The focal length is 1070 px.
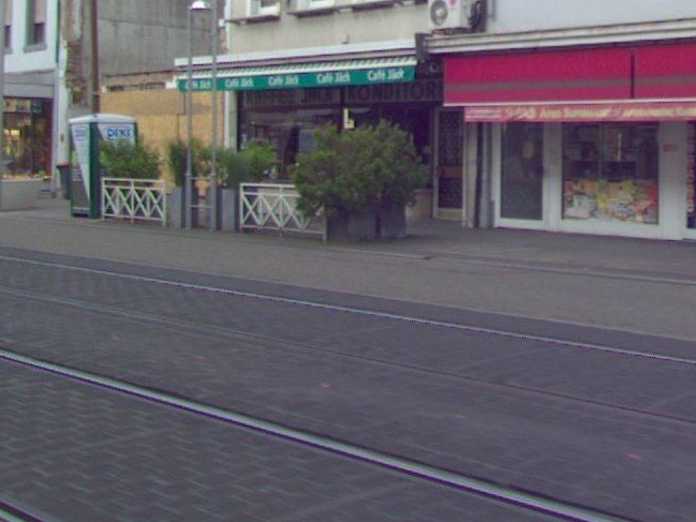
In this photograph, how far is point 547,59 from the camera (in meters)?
17.5

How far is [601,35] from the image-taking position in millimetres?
16480

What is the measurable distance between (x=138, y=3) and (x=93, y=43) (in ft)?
11.1

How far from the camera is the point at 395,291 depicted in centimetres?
1211

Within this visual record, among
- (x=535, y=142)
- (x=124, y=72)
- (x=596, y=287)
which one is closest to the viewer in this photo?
(x=596, y=287)

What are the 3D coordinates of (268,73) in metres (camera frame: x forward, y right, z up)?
(22.88, -1.67, 3.89)

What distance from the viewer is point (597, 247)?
17212 millimetres

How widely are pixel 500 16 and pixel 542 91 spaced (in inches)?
119

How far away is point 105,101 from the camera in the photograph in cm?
3102

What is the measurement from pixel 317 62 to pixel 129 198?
4.88 metres

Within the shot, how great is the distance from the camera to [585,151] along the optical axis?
18834mm

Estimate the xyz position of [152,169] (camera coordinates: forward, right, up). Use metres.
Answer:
(24.67, -4.32, 2.03)

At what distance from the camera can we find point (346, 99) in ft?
77.0

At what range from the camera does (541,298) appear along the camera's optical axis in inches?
451

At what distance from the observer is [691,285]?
41.0 feet

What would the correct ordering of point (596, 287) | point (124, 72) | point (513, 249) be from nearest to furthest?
1. point (596, 287)
2. point (513, 249)
3. point (124, 72)

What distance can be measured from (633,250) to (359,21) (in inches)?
363

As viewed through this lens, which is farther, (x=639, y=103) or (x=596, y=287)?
(x=639, y=103)

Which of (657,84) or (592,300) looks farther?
(657,84)

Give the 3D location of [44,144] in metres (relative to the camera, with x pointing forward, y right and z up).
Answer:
(35.02, -9.45, 3.65)

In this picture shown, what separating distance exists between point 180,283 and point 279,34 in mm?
14227

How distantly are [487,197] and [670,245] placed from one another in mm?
4281

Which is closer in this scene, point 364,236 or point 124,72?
point 364,236
